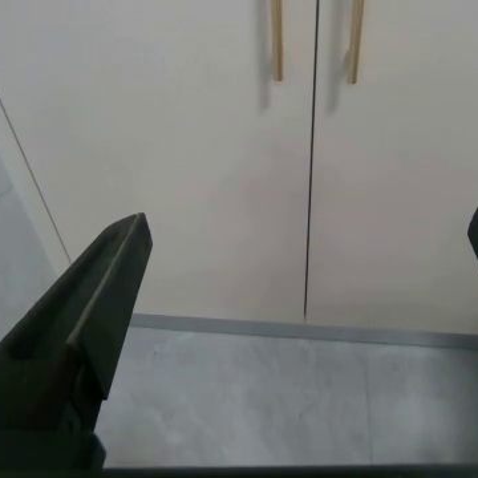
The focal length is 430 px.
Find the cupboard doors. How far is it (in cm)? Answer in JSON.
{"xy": [303, 120], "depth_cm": 51.3}
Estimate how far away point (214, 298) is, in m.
0.742
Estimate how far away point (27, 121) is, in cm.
55.3
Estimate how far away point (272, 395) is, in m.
0.783
